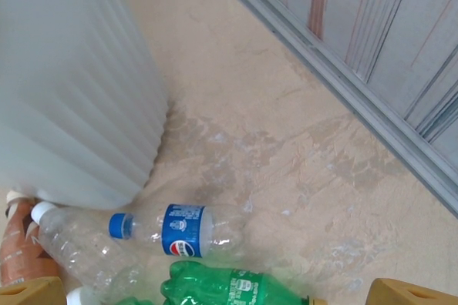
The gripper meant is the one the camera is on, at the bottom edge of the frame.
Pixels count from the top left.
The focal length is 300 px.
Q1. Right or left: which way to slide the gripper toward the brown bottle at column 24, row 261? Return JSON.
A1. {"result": "left"}

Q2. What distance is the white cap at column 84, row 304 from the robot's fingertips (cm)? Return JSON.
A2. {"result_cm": 28.6}

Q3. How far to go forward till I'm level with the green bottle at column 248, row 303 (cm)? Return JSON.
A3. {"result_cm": 12.8}

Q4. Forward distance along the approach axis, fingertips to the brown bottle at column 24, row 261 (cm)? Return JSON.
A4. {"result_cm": 19.7}

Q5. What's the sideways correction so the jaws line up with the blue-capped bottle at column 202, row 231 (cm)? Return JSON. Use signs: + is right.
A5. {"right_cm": -1.4}

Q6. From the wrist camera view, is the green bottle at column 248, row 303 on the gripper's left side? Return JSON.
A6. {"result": false}

